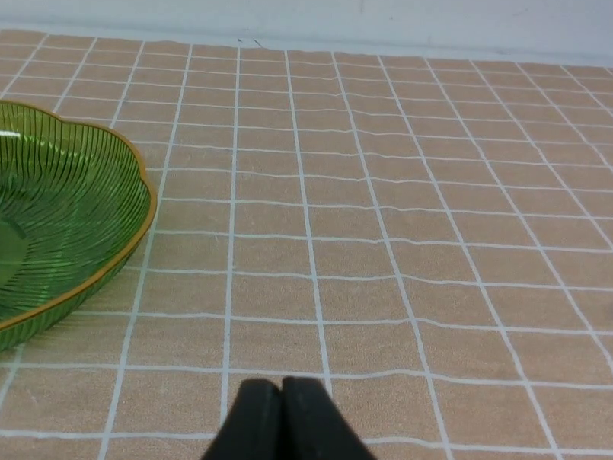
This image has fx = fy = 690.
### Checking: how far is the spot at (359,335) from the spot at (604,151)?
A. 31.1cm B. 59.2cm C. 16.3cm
A

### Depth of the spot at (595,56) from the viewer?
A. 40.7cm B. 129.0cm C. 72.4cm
C

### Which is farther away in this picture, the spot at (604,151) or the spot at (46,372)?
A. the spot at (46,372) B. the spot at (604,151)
B

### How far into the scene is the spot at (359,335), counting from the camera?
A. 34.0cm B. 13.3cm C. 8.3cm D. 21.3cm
A

